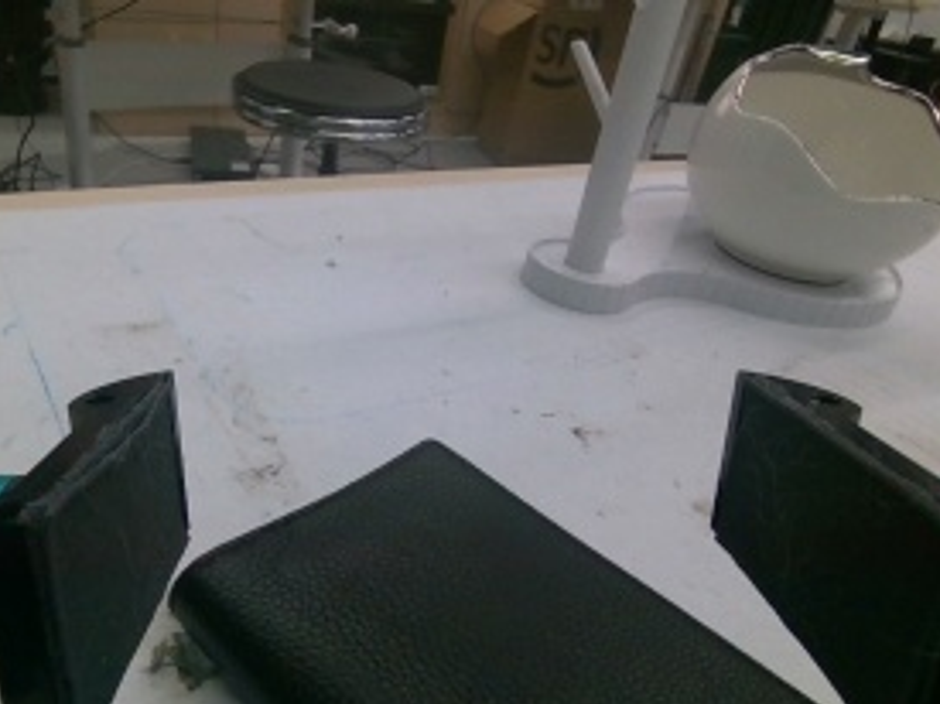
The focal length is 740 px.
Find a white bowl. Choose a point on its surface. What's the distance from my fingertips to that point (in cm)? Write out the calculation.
Where the fingertips would meet: at (449, 459), depth ≈ 11.4 cm
White bowl: at (804, 206), depth ≈ 36.1 cm
Ahead = object depth − fingertip depth = 36.1 − 11.4 = 24.7 cm
Right of the fingertips ≈ 19.5 cm
Down from the fingertips ≈ -10.7 cm
Distance = √(ahead² + right² + down²) = √(24.7² + 19.5² + (-10.7)²) = 33.2 cm
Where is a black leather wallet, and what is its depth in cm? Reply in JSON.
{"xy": [500, 681], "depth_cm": 16.3}
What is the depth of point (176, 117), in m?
2.304
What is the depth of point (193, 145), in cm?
232.6
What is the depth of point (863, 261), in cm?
37.9
